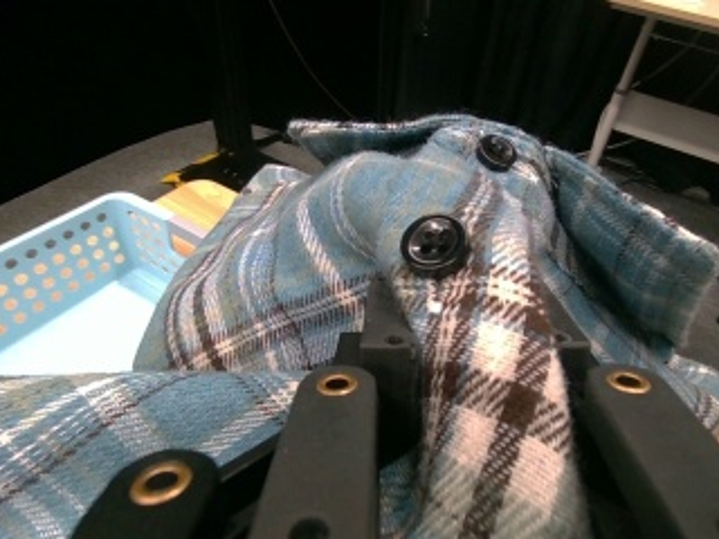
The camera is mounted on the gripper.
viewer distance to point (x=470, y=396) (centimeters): 7
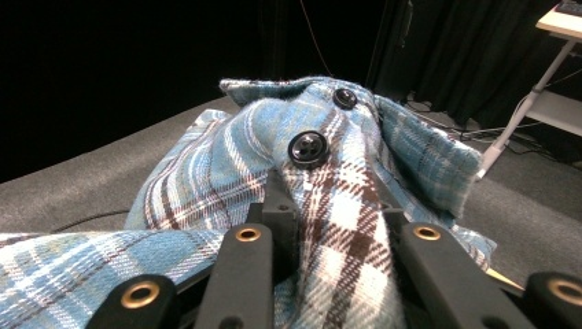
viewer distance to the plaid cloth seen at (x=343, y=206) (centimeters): 8
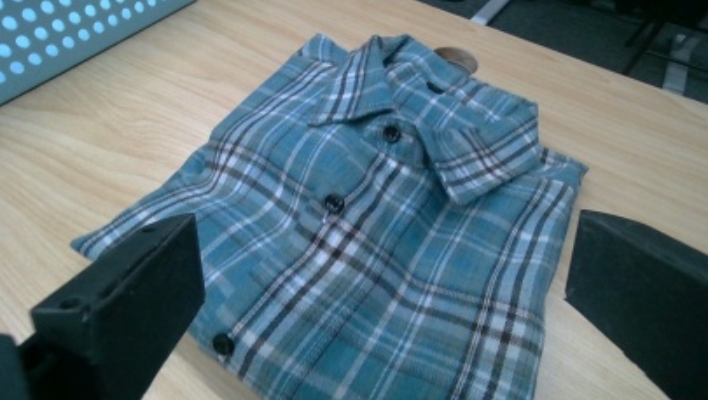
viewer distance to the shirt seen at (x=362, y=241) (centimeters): 20
